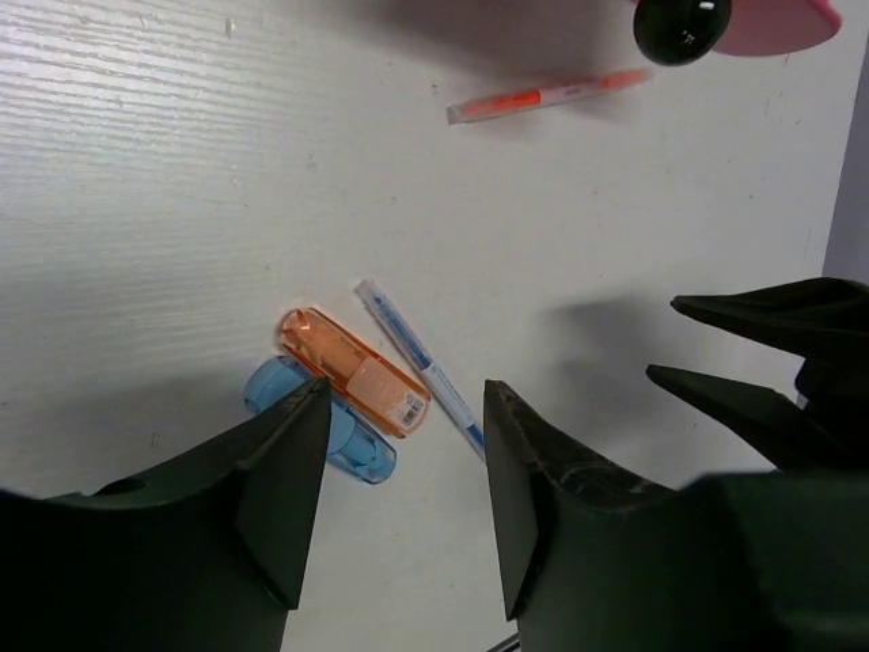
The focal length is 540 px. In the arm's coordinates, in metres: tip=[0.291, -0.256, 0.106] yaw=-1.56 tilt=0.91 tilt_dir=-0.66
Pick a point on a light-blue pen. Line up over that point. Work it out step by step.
Light-blue pen: at (370, 292)
Going straight down, the gripper lands at: (277, 335)
Error right in the image ~ 0.044 m
Error up in the image ~ 0.014 m
Image right, in the arm's axes = (cos(yaw), sin(yaw)) = (cos(-1.56), sin(-1.56)) = (0.011, -1.000)
Image up, in the arm's axes = (-sin(yaw), cos(yaw)) = (1.000, 0.011)
Move = error right * image right + error up * image up = 0.044 * (0.011, -1.000) + 0.014 * (1.000, 0.011) = (0.014, -0.044) m
New position = tip + move = (0.291, -0.256) + (0.014, -0.044) = (0.305, -0.300) m
Length of the move = sqrt(0.014**2 + (-0.044)**2) = 0.046 m
Lined up already (within 0.02 m)? 0.046 >= 0.02, so no
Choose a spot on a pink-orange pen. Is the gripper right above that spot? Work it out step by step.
Pink-orange pen: at (490, 107)
Going straight down, the gripper lands at: (277, 335)
Error right in the image ~ 0.108 m
Error up in the image ~ 0.098 m
Image right, in the arm's axes = (cos(yaw), sin(yaw)) = (cos(-1.56), sin(-1.56)) = (0.011, -1.000)
Image up, in the arm's axes = (-sin(yaw), cos(yaw)) = (1.000, 0.011)
Move = error right * image right + error up * image up = 0.108 * (0.011, -1.000) + 0.098 * (1.000, 0.011) = (0.099, -0.107) m
New position = tip + move = (0.291, -0.256) + (0.099, -0.107) = (0.390, -0.363) m
Length of the move = sqrt(0.099**2 + (-0.107)**2) = 0.146 m
Lined up (within 0.02 m)? 0.146 >= 0.02, so no
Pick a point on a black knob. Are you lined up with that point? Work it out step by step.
Black knob: at (674, 30)
Going straight down, the gripper lands at: (277, 335)
Error right in the image ~ 0.104 m
Error up in the image ~ 0.109 m
Image right, in the arm's axes = (cos(yaw), sin(yaw)) = (cos(-1.56), sin(-1.56)) = (0.011, -1.000)
Image up, in the arm's axes = (-sin(yaw), cos(yaw)) = (1.000, 0.011)
Move = error right * image right + error up * image up = 0.104 * (0.011, -1.000) + 0.109 * (1.000, 0.011) = (0.110, -0.103) m
New position = tip + move = (0.291, -0.256) + (0.110, -0.103) = (0.401, -0.359) m
Length of the move = sqrt(0.110**2 + (-0.103)**2) = 0.151 m
Lined up (within 0.02 m)? 0.151 >= 0.02, so no
